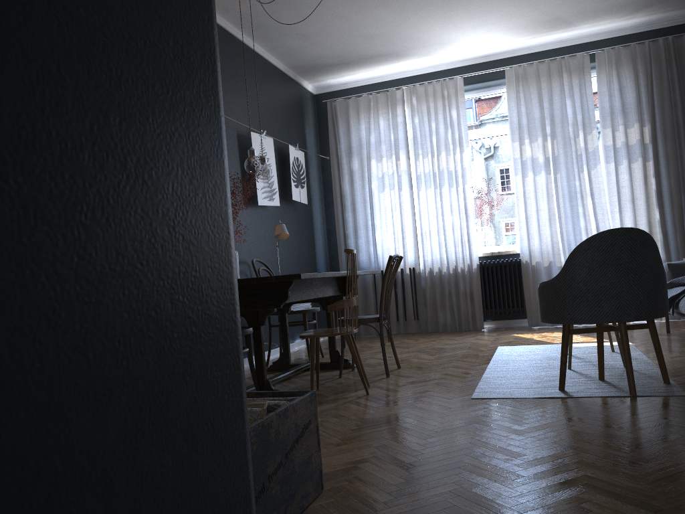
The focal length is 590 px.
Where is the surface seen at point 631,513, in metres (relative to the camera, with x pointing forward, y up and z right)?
(1.55, -0.65, 0.76)

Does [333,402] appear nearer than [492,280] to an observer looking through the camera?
Yes

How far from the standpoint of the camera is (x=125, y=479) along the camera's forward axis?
0.94 metres

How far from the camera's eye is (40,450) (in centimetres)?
79

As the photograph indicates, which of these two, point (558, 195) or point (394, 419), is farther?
point (558, 195)

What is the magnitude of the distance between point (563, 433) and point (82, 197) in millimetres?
2051

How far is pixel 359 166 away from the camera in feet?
22.5

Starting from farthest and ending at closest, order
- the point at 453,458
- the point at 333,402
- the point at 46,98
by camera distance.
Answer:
the point at 333,402 → the point at 453,458 → the point at 46,98

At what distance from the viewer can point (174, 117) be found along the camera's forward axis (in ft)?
3.79

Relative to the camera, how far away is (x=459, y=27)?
18.8ft

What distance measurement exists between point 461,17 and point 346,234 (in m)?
2.65

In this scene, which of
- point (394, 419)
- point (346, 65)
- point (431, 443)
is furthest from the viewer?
point (346, 65)

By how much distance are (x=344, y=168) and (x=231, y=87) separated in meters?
2.06

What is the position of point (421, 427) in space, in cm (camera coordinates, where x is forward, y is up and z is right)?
(259, -70, 34)

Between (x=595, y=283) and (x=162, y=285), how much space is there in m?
2.39

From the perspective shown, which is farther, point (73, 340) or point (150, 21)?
point (150, 21)

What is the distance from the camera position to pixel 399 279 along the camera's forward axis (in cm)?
673

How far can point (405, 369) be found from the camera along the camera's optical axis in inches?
165

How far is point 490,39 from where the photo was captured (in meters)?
6.09

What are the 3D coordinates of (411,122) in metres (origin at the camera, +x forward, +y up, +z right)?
(6.67, 1.62, 0.77)

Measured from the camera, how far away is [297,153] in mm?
6249

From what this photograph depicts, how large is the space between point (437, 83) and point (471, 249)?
187cm

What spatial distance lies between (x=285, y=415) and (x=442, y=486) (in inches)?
22.6
